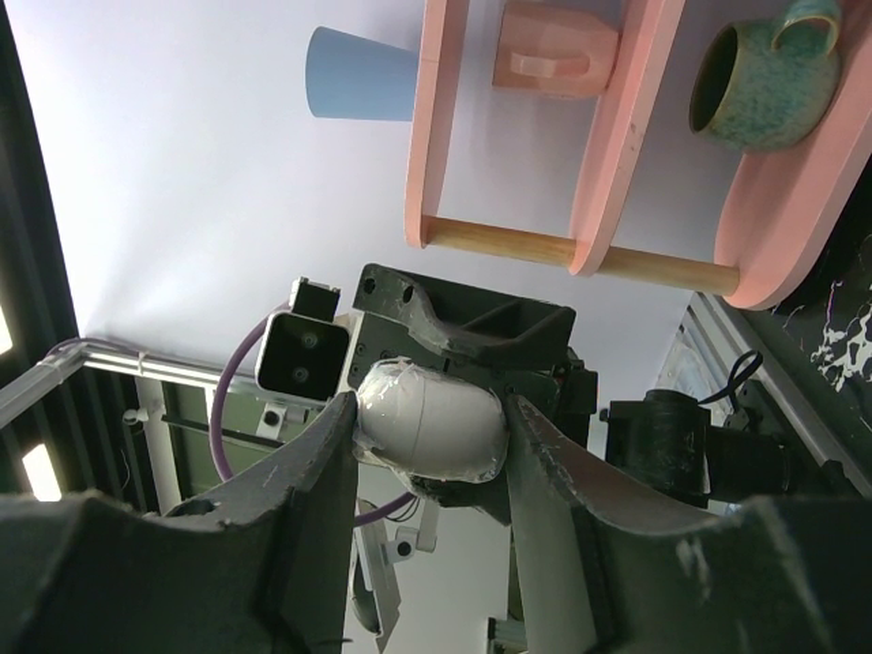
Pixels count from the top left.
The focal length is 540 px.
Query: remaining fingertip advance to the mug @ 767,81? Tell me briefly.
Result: 0.339 m forward.
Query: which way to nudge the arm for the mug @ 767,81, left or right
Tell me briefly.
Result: Right, I think.
